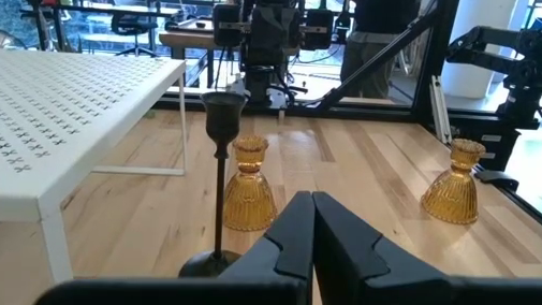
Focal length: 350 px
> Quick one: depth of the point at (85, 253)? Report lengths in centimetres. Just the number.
34.1
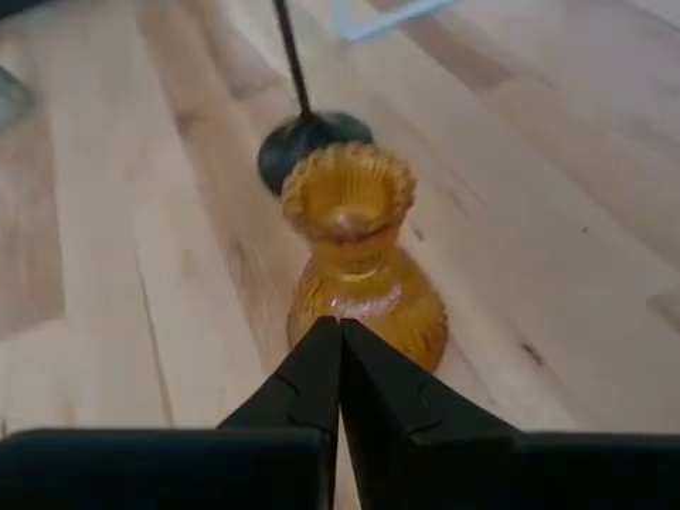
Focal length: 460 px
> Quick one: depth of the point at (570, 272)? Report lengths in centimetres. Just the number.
21.0
